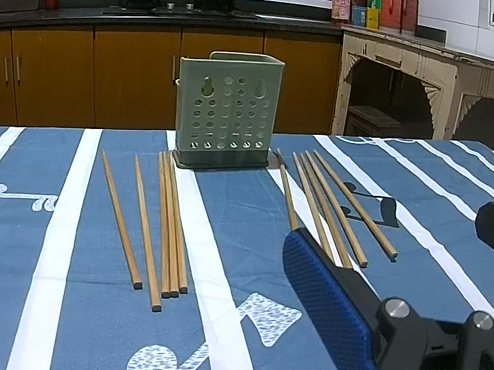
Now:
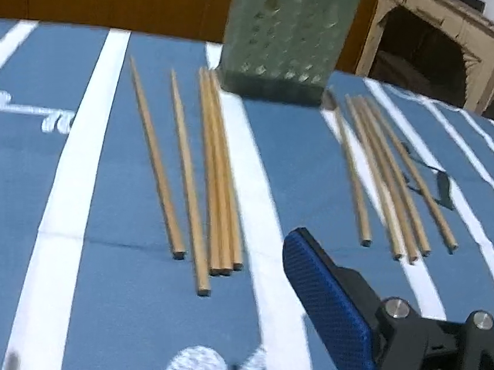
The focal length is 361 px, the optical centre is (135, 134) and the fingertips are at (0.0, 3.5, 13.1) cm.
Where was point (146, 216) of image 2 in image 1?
[113, 262]
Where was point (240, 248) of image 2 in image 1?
[186, 278]
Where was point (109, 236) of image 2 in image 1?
[85, 277]
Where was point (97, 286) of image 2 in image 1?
[76, 310]
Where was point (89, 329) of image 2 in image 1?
[71, 338]
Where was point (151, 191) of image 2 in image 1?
[117, 245]
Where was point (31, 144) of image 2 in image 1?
[25, 220]
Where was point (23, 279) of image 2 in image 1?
[22, 308]
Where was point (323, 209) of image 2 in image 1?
[262, 245]
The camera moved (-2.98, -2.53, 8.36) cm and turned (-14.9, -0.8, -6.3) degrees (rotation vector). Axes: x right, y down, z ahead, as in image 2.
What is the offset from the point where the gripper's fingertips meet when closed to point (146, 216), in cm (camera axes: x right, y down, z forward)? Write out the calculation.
In image 1: (113, 262)
Lens distortion: too large to triangulate
Depth ≈ 23.3 cm
Right of the camera = (x - centre x) × depth / focal length = (146 - 135) × 23.3 / 361 = 0.7 cm
Down from the camera = (y - centre y) × depth / focal length = (216 - 134) × 23.3 / 361 = 5.3 cm
From the fingertips = (right, down, depth) - fingertips = (0.7, 5.3, 23.3) - (0.0, 3.5, 13.1) = (0.7, 1.8, 10.2) cm
Between the fingers? no
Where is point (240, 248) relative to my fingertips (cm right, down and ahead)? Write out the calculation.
In image 1: (186, 278)
Lens distortion: too large to triangulate
Depth ≈ 21.7 cm
Right of the camera ≈ 6.8 cm
Down from the camera ≈ 7.3 cm
From the fingertips = (right, down, depth) - fingertips = (6.8, 7.3, 21.7) - (0.0, 3.5, 13.1) = (6.8, 3.8, 8.6) cm
Between the fingers? no
